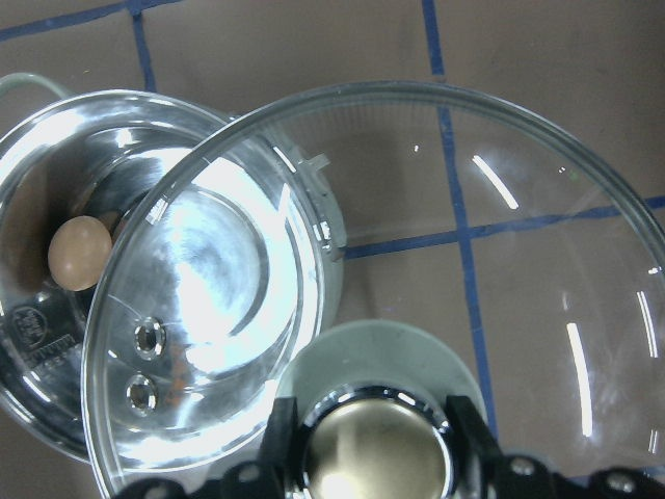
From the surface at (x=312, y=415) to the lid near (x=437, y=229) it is 11.7 in.
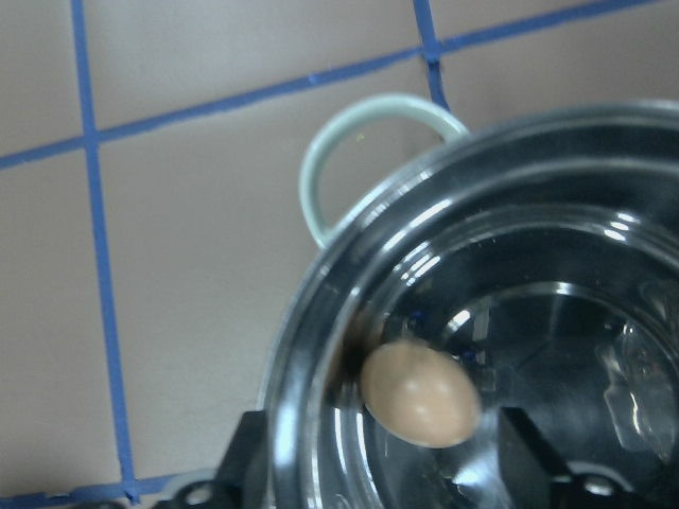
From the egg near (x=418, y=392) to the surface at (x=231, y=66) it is 9.9 in.
